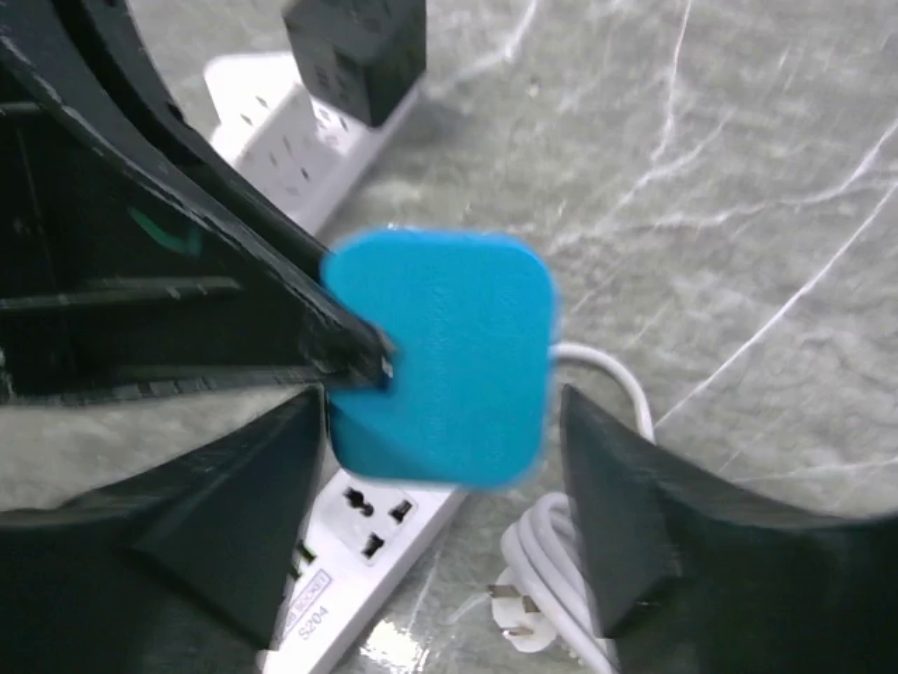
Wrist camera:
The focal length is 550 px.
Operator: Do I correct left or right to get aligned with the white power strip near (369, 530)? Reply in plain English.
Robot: Relative to the gripper, the white power strip near (369, 530) is on the left.
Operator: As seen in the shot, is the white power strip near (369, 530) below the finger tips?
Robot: Yes.
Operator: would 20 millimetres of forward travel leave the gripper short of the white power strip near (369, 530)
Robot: No
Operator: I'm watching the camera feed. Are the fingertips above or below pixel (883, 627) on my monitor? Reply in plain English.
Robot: The fingertips appear above pixel (883, 627) in the picture.
